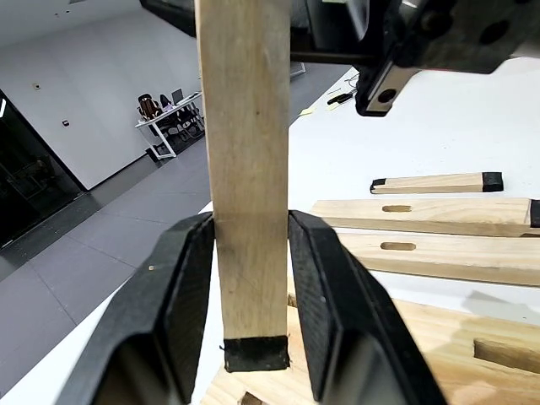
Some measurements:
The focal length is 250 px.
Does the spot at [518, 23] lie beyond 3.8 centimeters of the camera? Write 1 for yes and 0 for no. 1
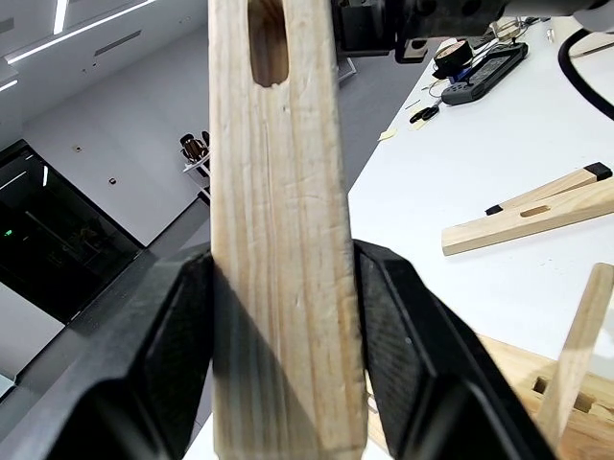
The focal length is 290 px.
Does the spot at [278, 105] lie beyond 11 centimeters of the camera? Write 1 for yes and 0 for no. 0
